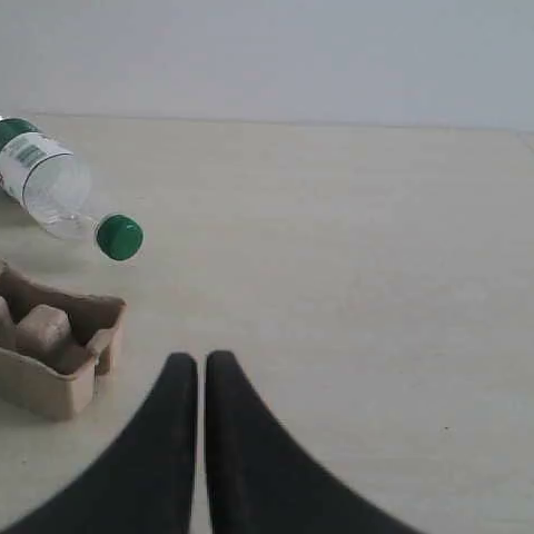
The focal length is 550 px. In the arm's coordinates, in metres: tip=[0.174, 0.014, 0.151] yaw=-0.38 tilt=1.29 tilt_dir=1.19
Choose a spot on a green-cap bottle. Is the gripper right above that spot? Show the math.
Green-cap bottle: at (51, 184)
Spot straight below the gripper: below the image
Offset right in the image ≈ -0.120 m
Offset up in the image ≈ 0.316 m
Image right, in the arm's axes = (cos(yaw), sin(yaw)) = (cos(-0.38), sin(-0.38)) = (0.929, -0.371)
Image up, in the arm's axes = (-sin(yaw), cos(yaw)) = (0.371, 0.929)
Move = offset right × image right + offset up × image up = -0.120 × (0.929, -0.371) + 0.316 × (0.371, 0.929) = (0.006, 0.338) m
Goal = tip + move = (0.174, 0.014) + (0.006, 0.338) = (0.180, 0.352) m
Length of the move = √(0.006² + 0.338²) = 0.338 m
Lined up (within 0.02 m)? 0.338 ≥ 0.02, so no
